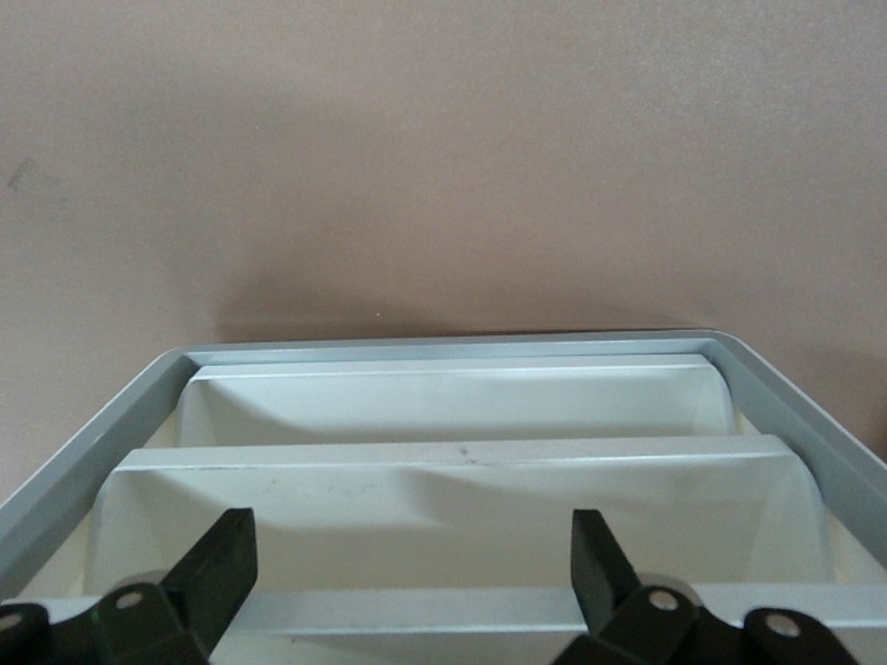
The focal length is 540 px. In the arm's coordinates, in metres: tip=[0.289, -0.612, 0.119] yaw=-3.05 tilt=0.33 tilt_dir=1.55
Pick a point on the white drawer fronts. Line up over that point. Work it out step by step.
White drawer fronts: at (458, 485)
Spot straight below the gripper: (414, 541)
Offset right in the picture ≈ 0.014 m
Offset up in the picture ≈ -0.005 m (measured parallel to the ground, though from here the point appears above the landing spot)
Picture right, in the arm's axes = (cos(yaw), sin(yaw)) = (cos(-3.05), sin(-3.05)) = (-0.996, -0.091)
Picture up, in the arm's axes = (-sin(yaw), cos(yaw)) = (0.091, -0.996)
Move = offset right × picture right + offset up × picture up = 0.014 × (-0.996, -0.091) + (-0.005) × (0.091, -0.996) = (-0.014, 0.004) m
Target = tip + move = (0.289, -0.612) + (-0.014, 0.004) = (0.275, -0.608) m
Distance to move = √((-0.014)² + 0.004²) = 0.015 m
Already lined up (within 0.02 m)? 0.015 < 0.02, so yes
